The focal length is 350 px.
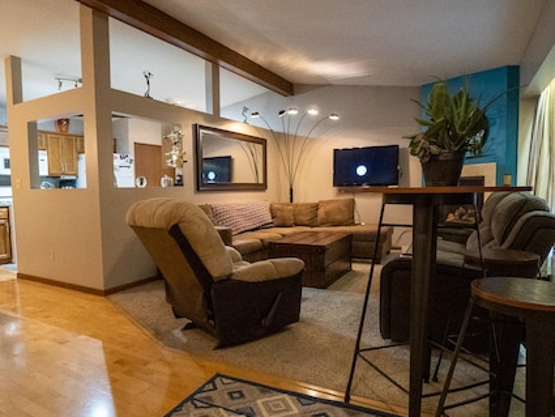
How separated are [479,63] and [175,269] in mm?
4361

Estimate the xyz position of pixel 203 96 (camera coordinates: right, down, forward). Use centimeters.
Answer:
(-133, -198, 630)

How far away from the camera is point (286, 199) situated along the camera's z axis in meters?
6.75

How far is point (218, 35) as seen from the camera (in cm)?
422

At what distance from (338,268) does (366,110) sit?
3097mm

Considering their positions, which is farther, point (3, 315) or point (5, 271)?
point (5, 271)

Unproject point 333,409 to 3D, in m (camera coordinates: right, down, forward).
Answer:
(0.26, 0.94, 1.64)

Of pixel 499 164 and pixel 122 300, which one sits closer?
pixel 122 300

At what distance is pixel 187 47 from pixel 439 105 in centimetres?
342

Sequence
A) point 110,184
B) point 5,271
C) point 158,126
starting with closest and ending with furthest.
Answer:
point 110,184, point 5,271, point 158,126

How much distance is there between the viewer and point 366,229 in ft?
17.0

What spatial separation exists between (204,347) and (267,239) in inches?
80.9

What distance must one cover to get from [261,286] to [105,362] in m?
1.06

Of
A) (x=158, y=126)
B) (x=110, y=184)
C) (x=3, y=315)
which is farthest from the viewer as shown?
(x=158, y=126)

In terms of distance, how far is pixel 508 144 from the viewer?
176 inches

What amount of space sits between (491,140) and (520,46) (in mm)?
1152

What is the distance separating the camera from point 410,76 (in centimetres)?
516

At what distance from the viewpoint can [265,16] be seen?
353 centimetres

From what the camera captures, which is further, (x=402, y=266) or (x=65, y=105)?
(x=65, y=105)

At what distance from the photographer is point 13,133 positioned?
157 inches

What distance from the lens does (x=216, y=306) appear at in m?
2.18

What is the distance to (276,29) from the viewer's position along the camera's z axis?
12.6 ft

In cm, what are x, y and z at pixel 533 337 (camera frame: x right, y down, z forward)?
(68, 35, 96)
